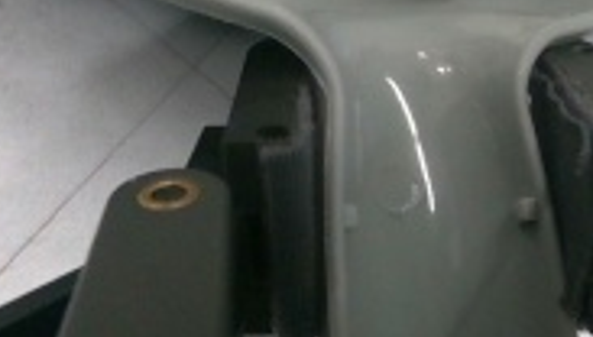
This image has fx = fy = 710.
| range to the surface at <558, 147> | 86 mm |
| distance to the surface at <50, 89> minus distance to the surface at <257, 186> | 26 mm |
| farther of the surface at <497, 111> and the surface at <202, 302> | the surface at <497, 111> |
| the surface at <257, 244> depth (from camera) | 83 mm |
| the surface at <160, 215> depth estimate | 74 mm |
